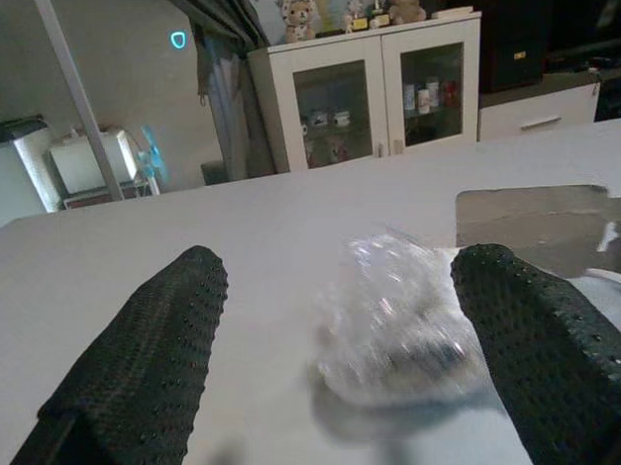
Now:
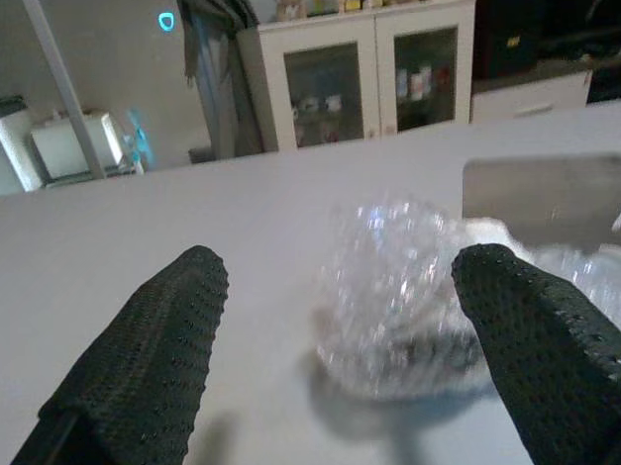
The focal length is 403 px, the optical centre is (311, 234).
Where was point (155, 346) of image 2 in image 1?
on the gripper
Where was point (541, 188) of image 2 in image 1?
[528, 214]
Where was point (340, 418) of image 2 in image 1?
[340, 428]
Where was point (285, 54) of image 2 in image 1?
[294, 73]
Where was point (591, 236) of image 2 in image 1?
[577, 262]
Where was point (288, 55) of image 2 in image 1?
[297, 74]
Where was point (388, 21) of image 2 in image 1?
[395, 39]
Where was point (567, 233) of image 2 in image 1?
[554, 256]
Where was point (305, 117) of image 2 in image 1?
[314, 132]
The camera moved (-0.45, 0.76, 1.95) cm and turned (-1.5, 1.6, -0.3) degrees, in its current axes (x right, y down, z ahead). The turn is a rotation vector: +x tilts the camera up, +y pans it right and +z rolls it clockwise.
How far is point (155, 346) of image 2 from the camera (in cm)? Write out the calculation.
Match in image 1: it moves with the camera, so can't triangulate
Depth by eye ≈ 6.5 cm
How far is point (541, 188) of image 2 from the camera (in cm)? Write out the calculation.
Match in image 1: (528, 214)
Lens distortion: small
Corrected for the turn = (528, 214) rotated by (1.5, -1.6, 0.3) degrees = (514, 205)
Disparity in x = 514 − 541 = -27 px
Pixels from centre = 514 − 311 = 203 px
Depth = (focal length × move right − pixels from centre × move ahead) / disparity = (403 × (-0.45) − 203 × 1.95) / (-27) = (-181.35 − 395.85) / (-27) = -577.2 / (-27) = 21.4 cm
